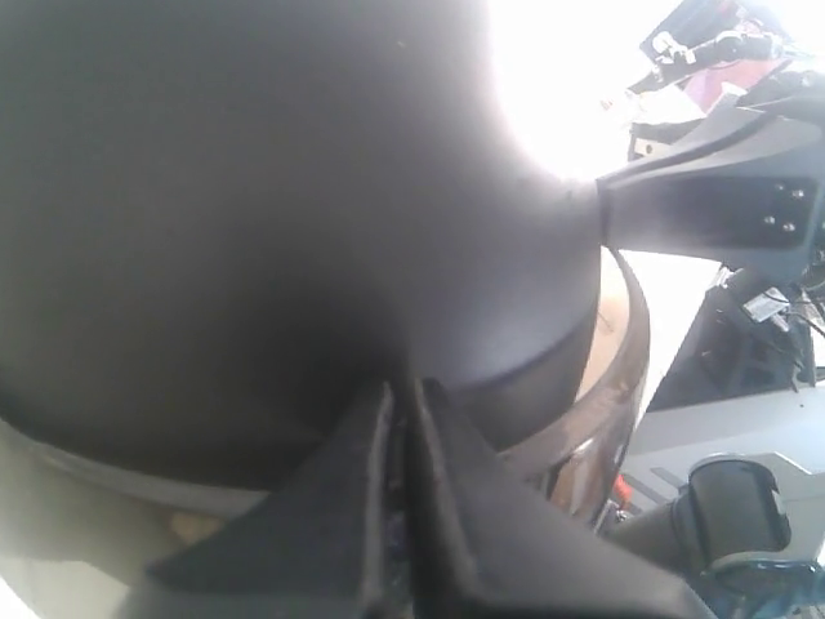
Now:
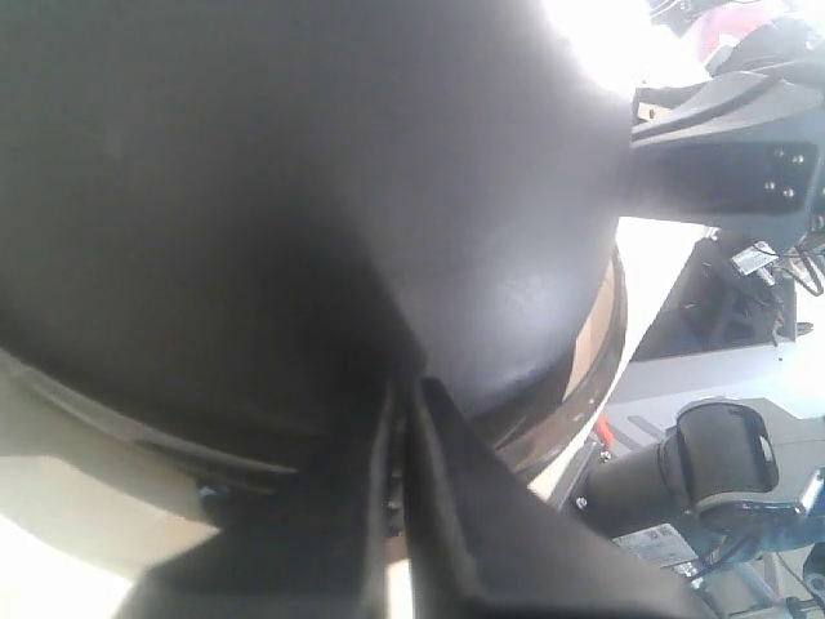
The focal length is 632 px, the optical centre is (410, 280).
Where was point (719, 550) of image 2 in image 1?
[741, 610]
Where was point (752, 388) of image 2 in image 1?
[774, 436]
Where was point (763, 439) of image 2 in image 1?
[776, 494]
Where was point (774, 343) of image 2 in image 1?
[794, 389]
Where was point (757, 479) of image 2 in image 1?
[770, 537]
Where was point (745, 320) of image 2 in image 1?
[763, 366]
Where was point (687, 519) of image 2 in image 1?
[703, 580]
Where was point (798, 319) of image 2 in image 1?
[816, 364]
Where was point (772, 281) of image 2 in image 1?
[787, 327]
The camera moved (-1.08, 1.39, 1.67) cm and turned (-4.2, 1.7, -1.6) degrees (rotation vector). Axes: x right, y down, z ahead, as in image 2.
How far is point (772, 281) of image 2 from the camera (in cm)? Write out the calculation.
In image 1: (787, 327)
Lens distortion: small
Without the rotation = (787, 327) rotated by (4.2, -1.7, 1.6) degrees = (760, 290)
Shift in x = 760 − 772 = -12 px
Pixels from centre = 760 − 410 = 350 px
Depth = (focal length × move right − pixels from centre × move ahead) / shift = (632 × (-1.08) − 350 × 1.67) / (-12) = (-682.56 − 584.5) / (-12) = -1267.06 / (-12) = 105.6 cm
